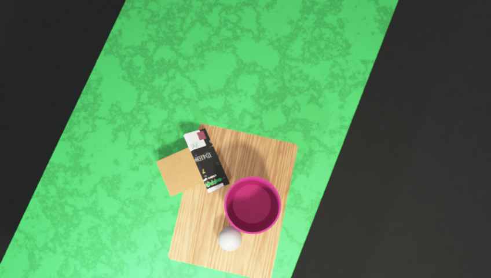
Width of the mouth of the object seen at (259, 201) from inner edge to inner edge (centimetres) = 13.9
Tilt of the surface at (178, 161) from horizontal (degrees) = 0
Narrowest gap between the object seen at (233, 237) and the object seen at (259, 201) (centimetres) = 1.1
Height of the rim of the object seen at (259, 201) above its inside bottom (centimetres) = 11.4
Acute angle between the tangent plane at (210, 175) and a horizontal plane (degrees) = 38
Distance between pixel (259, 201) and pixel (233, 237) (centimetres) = 13.6
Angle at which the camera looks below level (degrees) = 83
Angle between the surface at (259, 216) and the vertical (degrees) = 90
